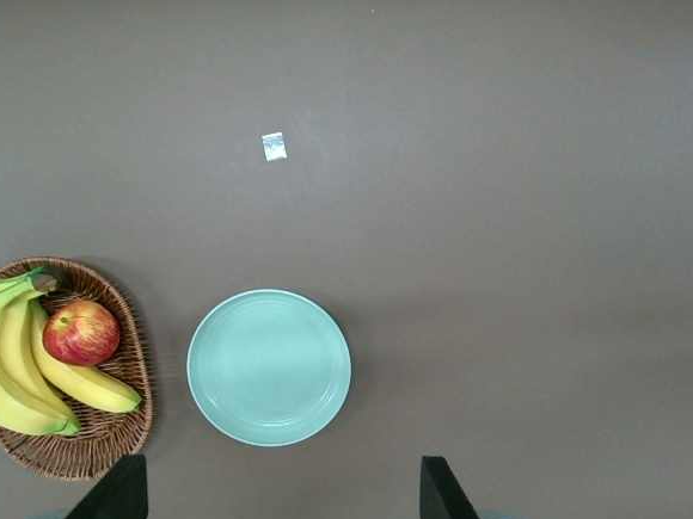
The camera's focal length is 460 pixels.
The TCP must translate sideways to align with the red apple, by 9.6 in to the left.
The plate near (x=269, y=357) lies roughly 16.5 in from the fingertips.
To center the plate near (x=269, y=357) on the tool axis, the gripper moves 1.8 in to the left and 2.2 in down.
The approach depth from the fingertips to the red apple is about 13.2 in.
